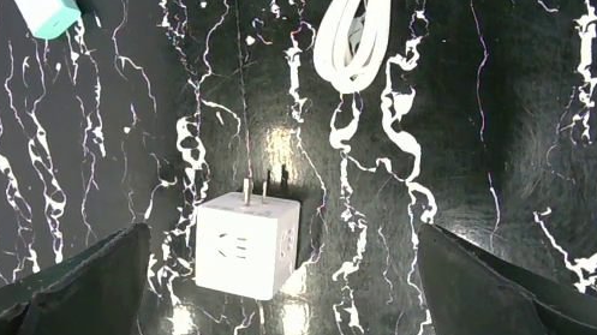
(1) To reach the cube located at (x=46, y=3) from the image centre, should the gripper move towards or away from the image's left edge?
Solution: towards
(2) If I poke the right side of the white plug located at (x=246, y=231), as seen in the image, does it move closer to the cube located at (x=46, y=3)?
Solution: yes
